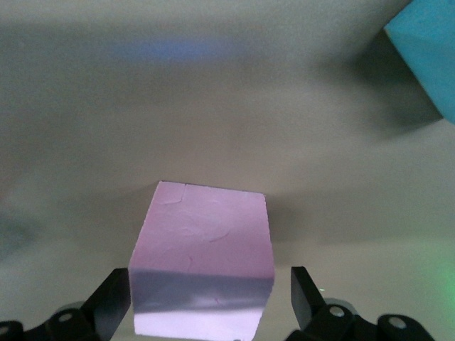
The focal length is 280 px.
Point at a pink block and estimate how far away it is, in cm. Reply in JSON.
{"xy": [201, 266], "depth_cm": 11.6}
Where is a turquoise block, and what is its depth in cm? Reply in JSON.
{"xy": [421, 32], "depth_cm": 9.4}
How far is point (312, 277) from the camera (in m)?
0.212
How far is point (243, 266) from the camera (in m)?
0.119
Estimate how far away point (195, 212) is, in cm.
14.3
